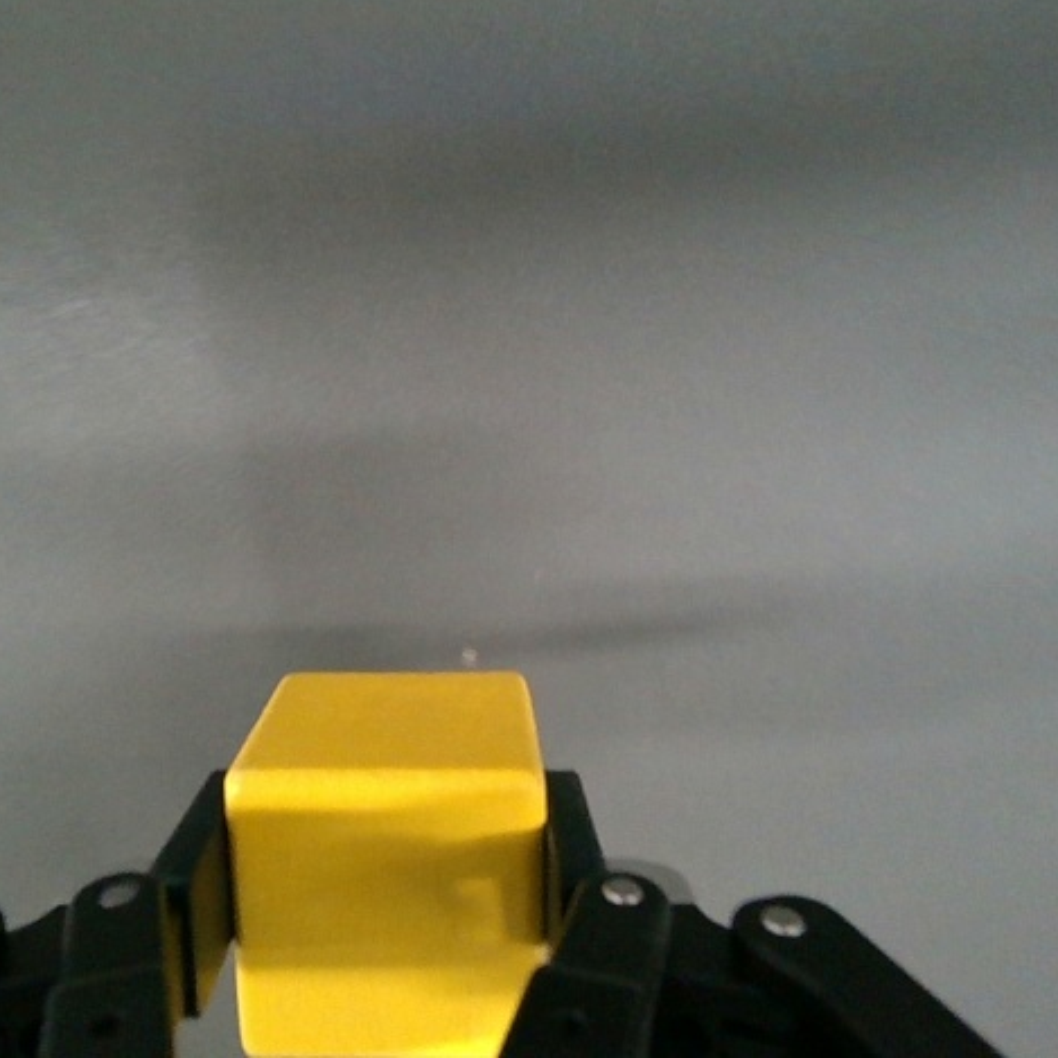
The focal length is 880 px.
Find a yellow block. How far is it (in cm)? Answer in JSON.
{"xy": [384, 792], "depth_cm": 12.5}
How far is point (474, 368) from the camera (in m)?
0.251
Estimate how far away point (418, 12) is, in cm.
23.0
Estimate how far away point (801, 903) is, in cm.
11.0
